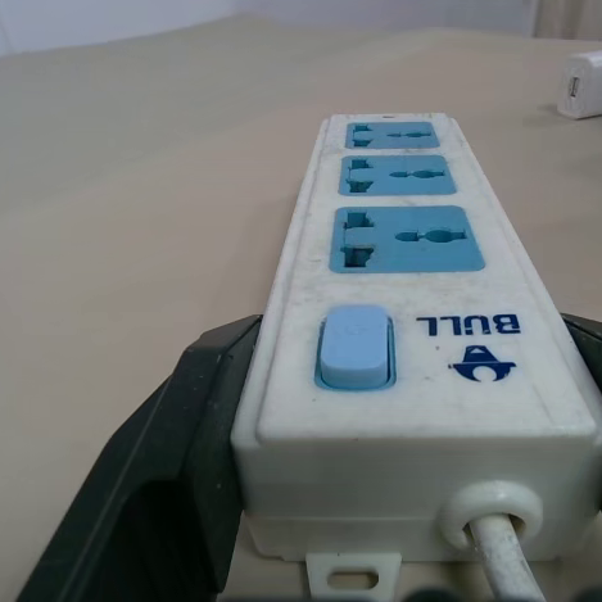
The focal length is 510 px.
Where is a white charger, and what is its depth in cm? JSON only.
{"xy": [600, 81], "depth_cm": 30.2}
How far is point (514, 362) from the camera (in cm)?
8.1
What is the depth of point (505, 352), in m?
0.083
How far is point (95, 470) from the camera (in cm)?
6.2
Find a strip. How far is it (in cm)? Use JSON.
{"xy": [402, 230], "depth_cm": 12.2}
